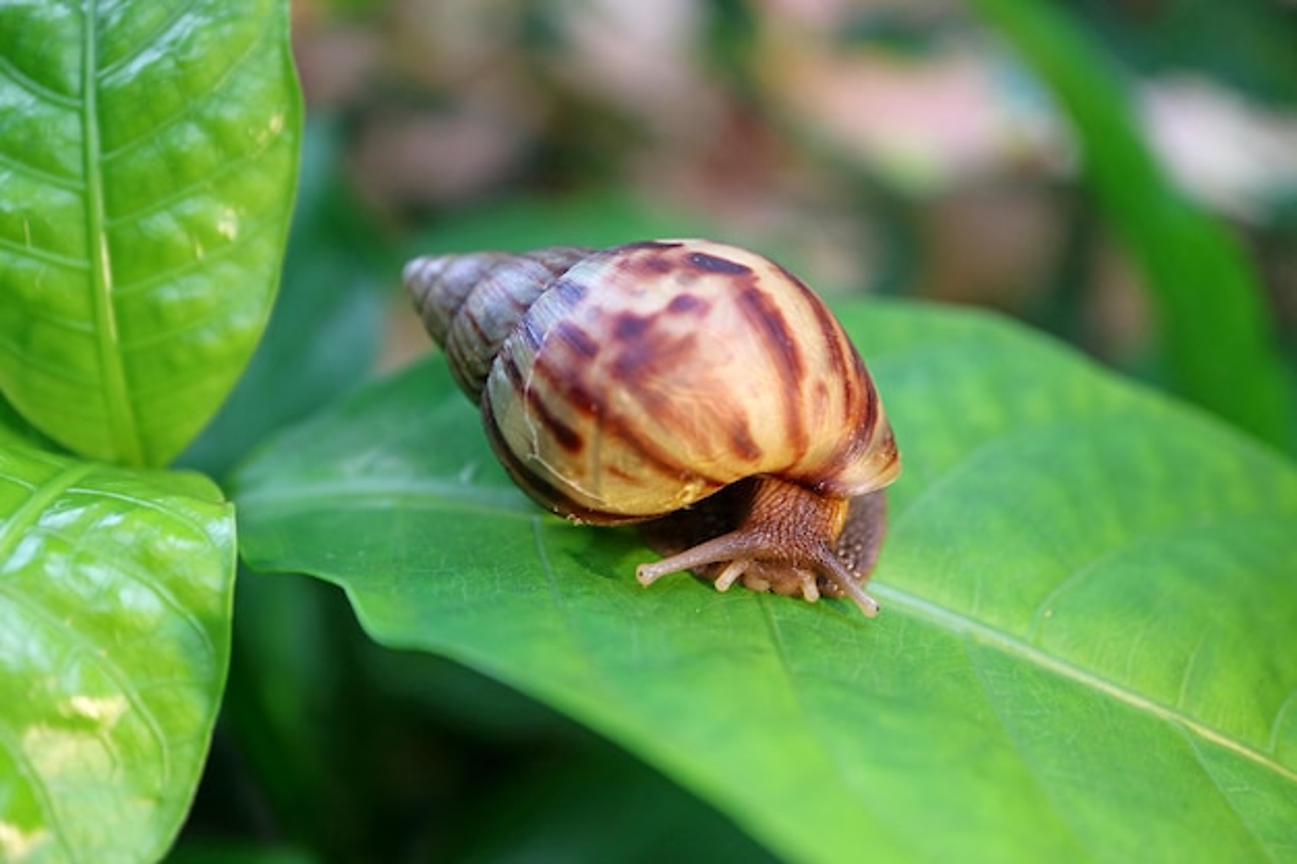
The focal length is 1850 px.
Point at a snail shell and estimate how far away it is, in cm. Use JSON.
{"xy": [674, 402], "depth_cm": 17.7}
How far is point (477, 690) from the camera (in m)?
0.240
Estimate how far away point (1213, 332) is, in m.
0.246
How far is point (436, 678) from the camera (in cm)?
24.0
